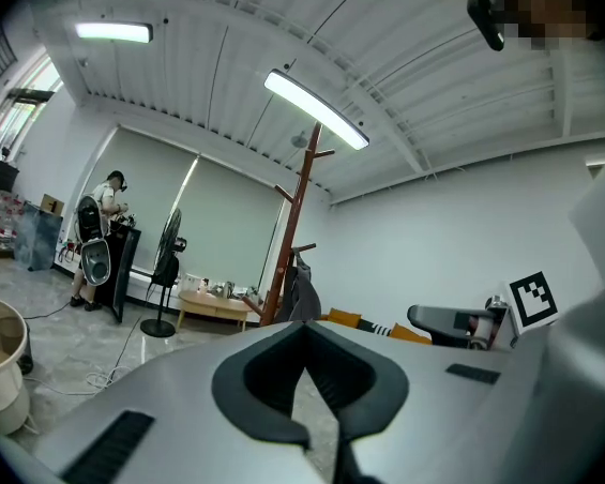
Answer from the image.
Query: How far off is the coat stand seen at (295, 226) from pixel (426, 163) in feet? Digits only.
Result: 7.3
